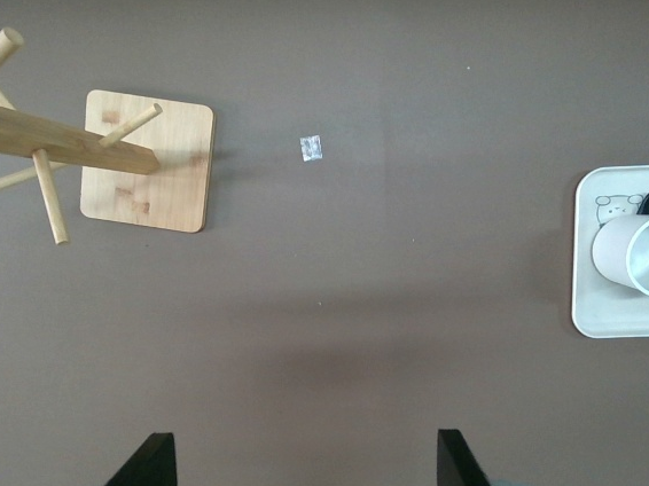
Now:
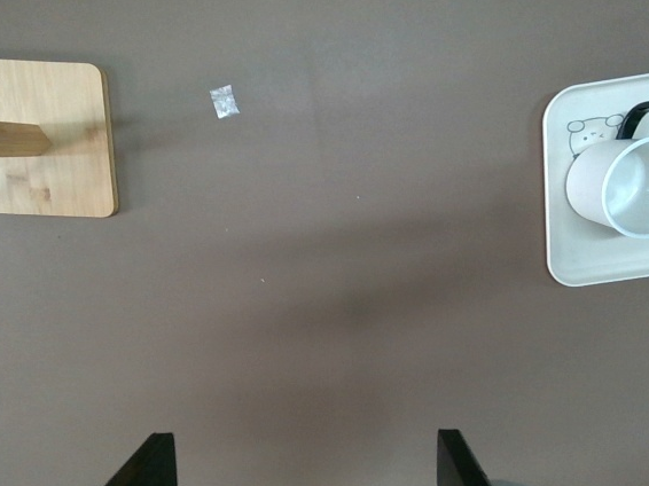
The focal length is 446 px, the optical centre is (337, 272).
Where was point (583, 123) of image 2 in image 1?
[609, 198]
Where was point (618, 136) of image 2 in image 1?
[638, 212]
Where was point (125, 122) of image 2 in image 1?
[224, 155]
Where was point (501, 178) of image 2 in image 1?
[537, 237]
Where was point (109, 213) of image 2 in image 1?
[196, 230]
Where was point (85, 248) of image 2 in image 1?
[168, 257]
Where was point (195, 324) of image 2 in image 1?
[253, 337]
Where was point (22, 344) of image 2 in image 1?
[93, 338]
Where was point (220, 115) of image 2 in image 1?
[305, 158]
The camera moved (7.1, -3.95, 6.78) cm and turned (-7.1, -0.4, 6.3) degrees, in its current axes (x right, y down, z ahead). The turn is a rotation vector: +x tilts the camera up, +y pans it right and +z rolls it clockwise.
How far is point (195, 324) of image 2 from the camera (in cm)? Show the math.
Same point in image 1: (253, 337)
Lens distortion: small
With the camera's turn undone = (253, 337) rotated by (7.1, 0.4, -6.3) degrees = (262, 290)
Parallax in x = 262 − 195 = 67 px
Pixels from centre = 262 − 337 = -75 px
Depth = (focal length × move right − pixels from centre × move ahead) / parallax = (446 × 7.1 − (-75) × 6.78) / 67 = (3166.6 − (-508.5)) / 67 = 3675.1 / 67 = 54.9 cm
